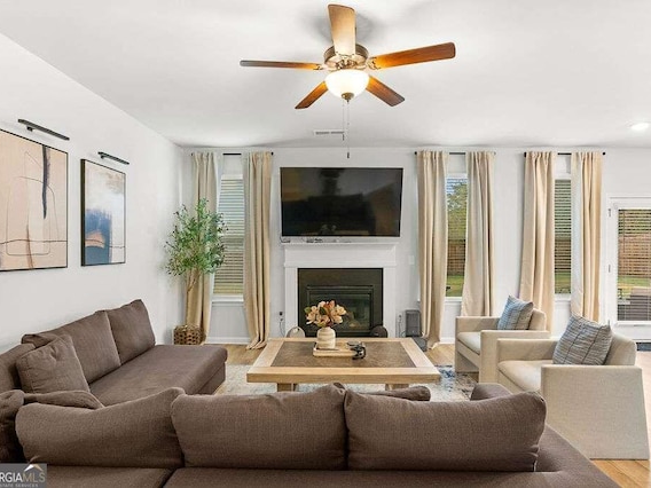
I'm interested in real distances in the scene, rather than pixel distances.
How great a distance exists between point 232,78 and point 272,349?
2294 millimetres

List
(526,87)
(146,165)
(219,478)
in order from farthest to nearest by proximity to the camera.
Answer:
(146,165), (526,87), (219,478)

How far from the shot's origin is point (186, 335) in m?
5.67

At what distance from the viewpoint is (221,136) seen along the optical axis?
562cm

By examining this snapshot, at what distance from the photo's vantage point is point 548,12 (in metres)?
2.54

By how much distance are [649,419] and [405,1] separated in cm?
364

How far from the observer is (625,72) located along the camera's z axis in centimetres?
342

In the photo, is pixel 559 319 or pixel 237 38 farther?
pixel 559 319

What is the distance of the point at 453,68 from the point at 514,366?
2359 mm

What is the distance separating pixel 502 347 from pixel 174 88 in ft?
11.6

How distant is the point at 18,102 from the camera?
3040 millimetres

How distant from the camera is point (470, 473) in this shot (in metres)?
1.47

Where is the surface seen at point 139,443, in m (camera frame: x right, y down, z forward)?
(-0.62, 0.67, 1.53)

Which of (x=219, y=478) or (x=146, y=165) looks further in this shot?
(x=146, y=165)

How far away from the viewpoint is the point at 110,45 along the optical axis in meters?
3.05

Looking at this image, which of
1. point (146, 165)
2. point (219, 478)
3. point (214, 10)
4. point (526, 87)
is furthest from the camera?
point (146, 165)

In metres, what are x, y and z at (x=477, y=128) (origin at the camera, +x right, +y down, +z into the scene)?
(1.76, -1.33, 5.16)

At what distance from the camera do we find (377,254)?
6054 millimetres

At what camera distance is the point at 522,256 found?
6.12m

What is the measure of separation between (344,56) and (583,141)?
174 inches

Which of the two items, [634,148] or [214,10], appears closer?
[214,10]

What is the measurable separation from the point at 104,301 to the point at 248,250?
7.21 ft

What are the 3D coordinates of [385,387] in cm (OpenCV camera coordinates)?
(51, 123, 382)
